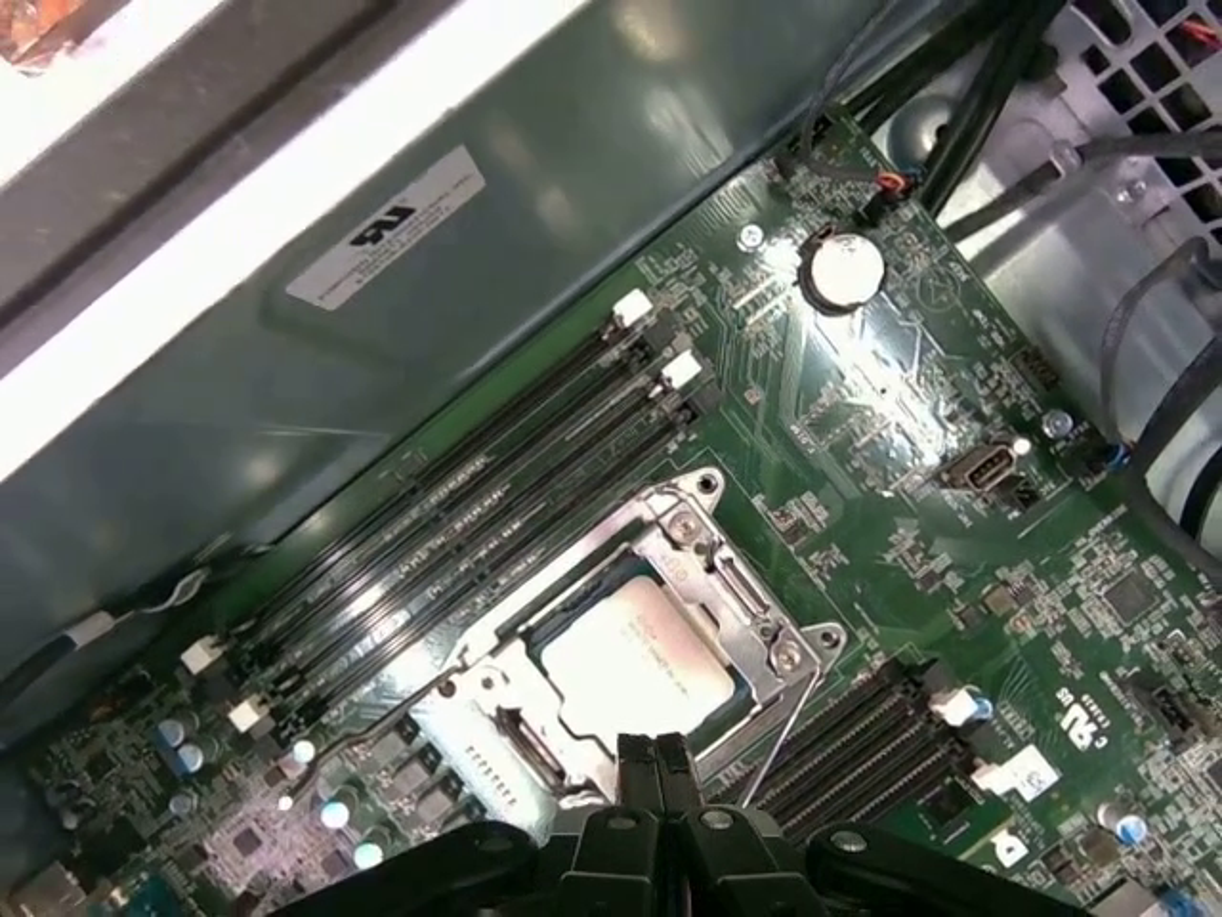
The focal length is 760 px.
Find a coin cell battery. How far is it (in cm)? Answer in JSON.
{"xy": [839, 270], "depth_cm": 20.5}
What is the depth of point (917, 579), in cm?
21.3
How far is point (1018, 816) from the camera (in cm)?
21.4
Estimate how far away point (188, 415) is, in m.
0.111
